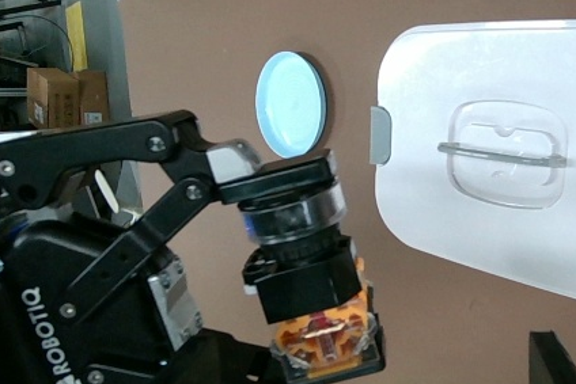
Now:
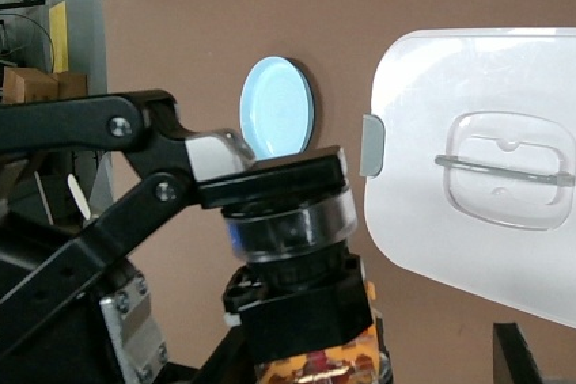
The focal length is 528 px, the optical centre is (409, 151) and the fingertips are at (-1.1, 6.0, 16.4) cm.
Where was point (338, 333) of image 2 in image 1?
[333, 298]
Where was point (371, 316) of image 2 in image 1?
[361, 284]
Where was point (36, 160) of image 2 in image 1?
[90, 171]
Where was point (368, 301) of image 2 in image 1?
[357, 272]
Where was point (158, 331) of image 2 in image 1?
[193, 302]
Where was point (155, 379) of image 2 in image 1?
[193, 338]
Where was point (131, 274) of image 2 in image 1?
[170, 258]
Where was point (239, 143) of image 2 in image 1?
[249, 150]
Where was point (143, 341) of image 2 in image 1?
[182, 309]
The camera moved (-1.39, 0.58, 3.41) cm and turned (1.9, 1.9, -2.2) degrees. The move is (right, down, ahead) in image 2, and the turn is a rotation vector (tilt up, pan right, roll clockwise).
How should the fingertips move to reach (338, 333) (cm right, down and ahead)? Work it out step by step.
Same point in image 1: (333, 298)
Lens distortion: small
With the camera's turn undone = (333, 298) rotated by (-1.9, -1.9, 2.2) degrees = (308, 314)
Parallax in x = 308 − 338 = -30 px
Pixels from centre = 308 − 409 = -101 px
Depth = (focal length × move right − pixels from centre × move ahead) / parallax = (528 × (-1.39) − (-101) × 3.41) / (-30) = (-733.92 − (-344.41)) / (-30) = -389.51 / (-30) = 13.0 cm
Right of the camera = (x − centre x) × depth / focal length = (338 − 409) × 13.0 / 528 = -1.7 cm
Down from the camera = (y − centre y) × depth / focal length = (333 − 151) × 13.0 / 528 = 4.5 cm
From the fingertips = (right, down, depth) − fingertips = (-1.7, 4.5, 13.0) − (-1.1, 6.0, 16.4) = (-0.6, -1.5, -3.4) cm
Between the fingers? no
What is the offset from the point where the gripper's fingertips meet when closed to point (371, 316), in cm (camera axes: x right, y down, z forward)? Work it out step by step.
Same point in image 1: (361, 284)
Lens distortion: small
With the camera's turn undone = (361, 284) rotated by (-1.9, -1.9, 2.2) degrees = (337, 301)
Parallax in x = 337 − 371 = -34 px
Pixels from centre = 337 − 409 = -72 px
Depth = (focal length × move right − pixels from centre × move ahead) / parallax = (528 × (-1.39) − (-72) × 3.41) / (-34) = (-733.92 − (-245.52)) / (-34) = -488.4 / (-34) = 14.4 cm
Right of the camera = (x − centre x) × depth / focal length = (371 − 409) × 14.4 / 528 = -1.0 cm
Down from the camera = (y − centre y) × depth / focal length = (316 − 151) × 14.4 / 528 = 4.5 cm
From the fingertips = (right, down, depth) − fingertips = (-1.0, 4.5, 14.4) − (-1.1, 6.0, 16.4) = (0.1, -1.5, -2.0) cm
Between the fingers? maybe
